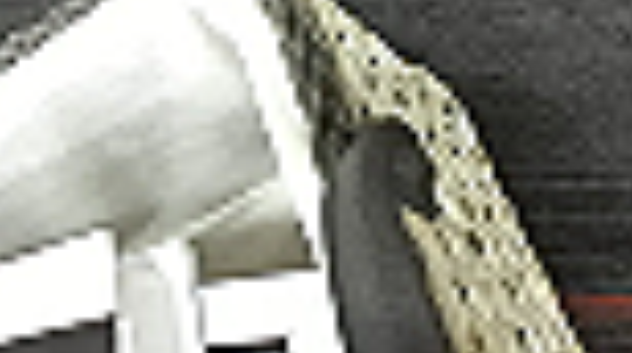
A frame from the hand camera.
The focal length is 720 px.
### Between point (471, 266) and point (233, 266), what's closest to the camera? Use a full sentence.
For point (471, 266) versus point (233, 266), closer to the camera is point (471, 266).

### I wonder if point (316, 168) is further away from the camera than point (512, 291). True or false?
False.

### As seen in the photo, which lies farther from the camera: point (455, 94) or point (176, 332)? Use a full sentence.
For point (455, 94) versus point (176, 332), the deeper object is point (455, 94).

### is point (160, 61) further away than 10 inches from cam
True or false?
False.

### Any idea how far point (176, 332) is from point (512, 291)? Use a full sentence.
Point (512, 291) lies at a distance from point (176, 332) of about 4.4 inches.

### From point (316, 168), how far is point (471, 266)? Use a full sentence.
The Euclidean distance from point (316, 168) to point (471, 266) measures 2.9 inches.

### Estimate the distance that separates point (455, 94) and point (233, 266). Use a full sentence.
Measured point to point, point (455, 94) and point (233, 266) are 5.4 inches apart.

